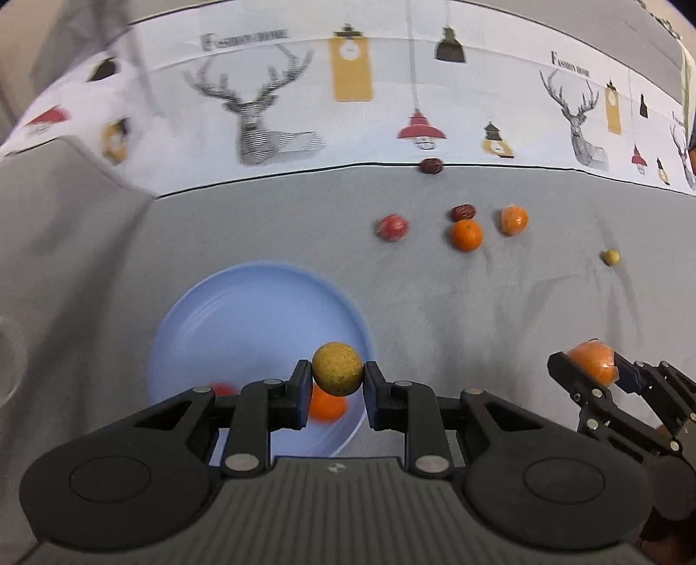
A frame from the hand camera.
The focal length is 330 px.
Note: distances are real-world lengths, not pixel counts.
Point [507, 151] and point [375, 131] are 0.228 m apart.
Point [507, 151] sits 0.452 m from the camera.
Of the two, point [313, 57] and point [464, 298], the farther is point [313, 57].
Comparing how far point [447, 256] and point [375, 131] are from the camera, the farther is point [375, 131].
